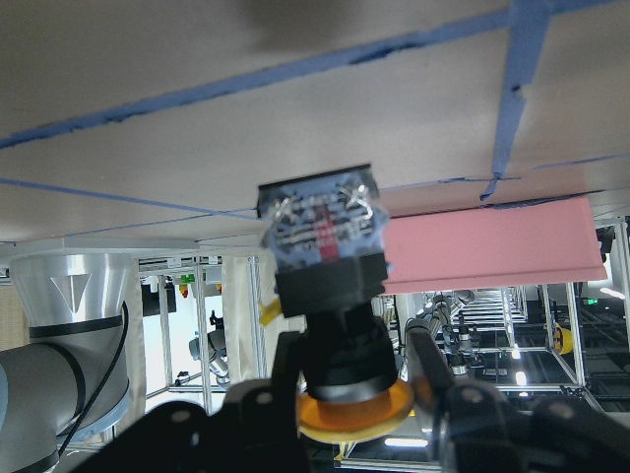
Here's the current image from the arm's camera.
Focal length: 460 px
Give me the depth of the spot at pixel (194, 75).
Approx. 5.3 inches
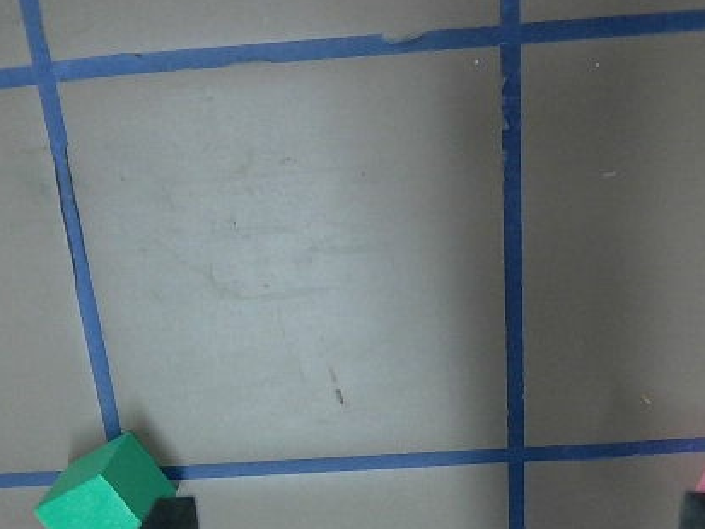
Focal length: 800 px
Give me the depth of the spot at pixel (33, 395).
Approx. 19.0 inches
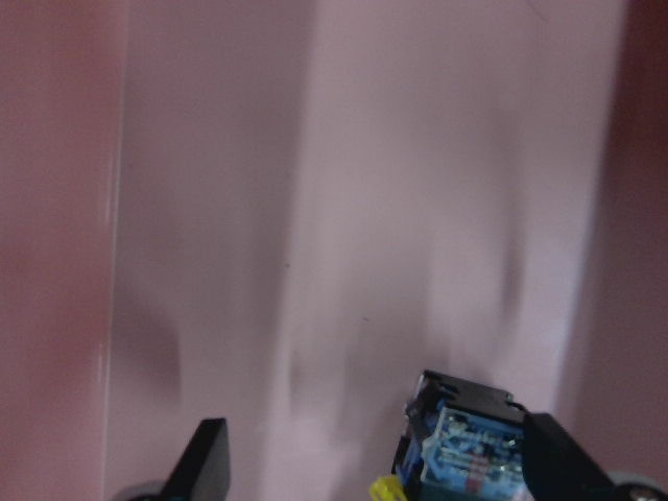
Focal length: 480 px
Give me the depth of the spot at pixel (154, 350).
Approx. 6.4 inches
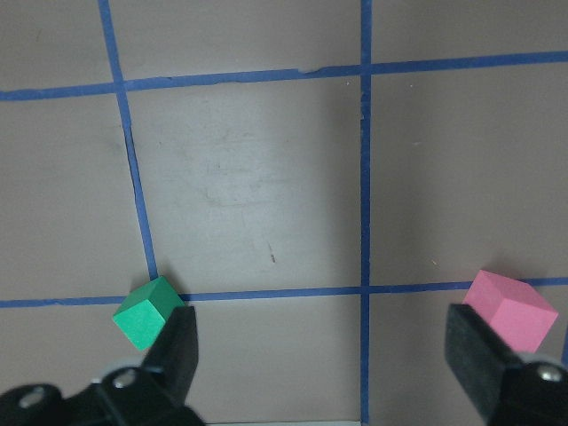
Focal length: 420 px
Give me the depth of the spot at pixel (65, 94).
Approx. 16.3 inches
